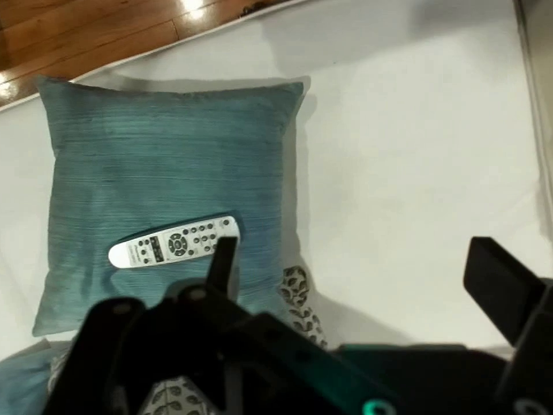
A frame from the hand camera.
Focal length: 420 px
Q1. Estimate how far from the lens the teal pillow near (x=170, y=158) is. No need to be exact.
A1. 0.54 m

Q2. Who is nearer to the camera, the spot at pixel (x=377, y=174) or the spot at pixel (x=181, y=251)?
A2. the spot at pixel (x=181, y=251)

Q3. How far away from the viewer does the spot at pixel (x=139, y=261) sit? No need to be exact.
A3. 0.53 m

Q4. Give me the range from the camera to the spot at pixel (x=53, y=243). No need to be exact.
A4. 0.57 m

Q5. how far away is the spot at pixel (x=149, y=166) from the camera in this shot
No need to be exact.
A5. 0.54 m

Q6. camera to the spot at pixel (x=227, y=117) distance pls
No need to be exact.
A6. 0.55 m

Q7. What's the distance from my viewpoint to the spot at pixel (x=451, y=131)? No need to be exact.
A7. 0.63 m

